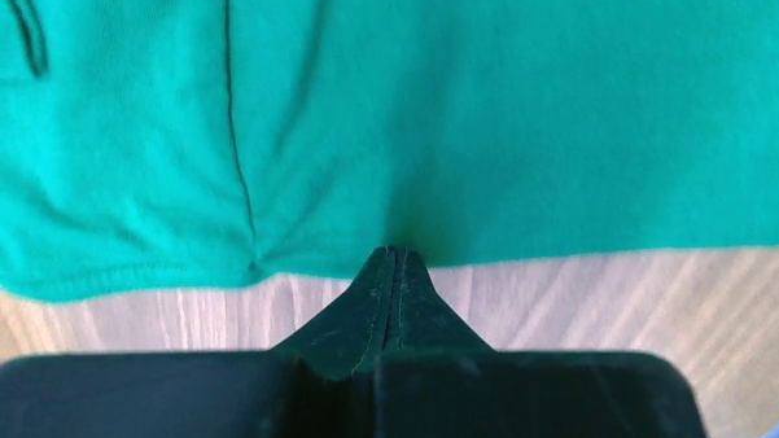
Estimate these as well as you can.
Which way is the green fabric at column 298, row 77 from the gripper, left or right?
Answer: Left
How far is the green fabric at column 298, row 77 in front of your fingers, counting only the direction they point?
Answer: 23 mm
